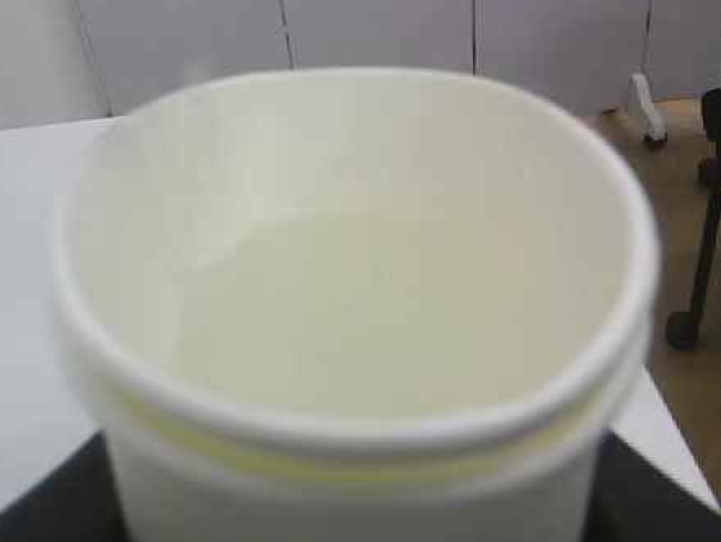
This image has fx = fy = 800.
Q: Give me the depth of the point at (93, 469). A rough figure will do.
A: ~90 millimetres
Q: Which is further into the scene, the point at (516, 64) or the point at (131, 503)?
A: The point at (516, 64)
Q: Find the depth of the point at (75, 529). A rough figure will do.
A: ~79 millimetres
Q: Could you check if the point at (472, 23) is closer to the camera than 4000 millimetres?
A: Yes
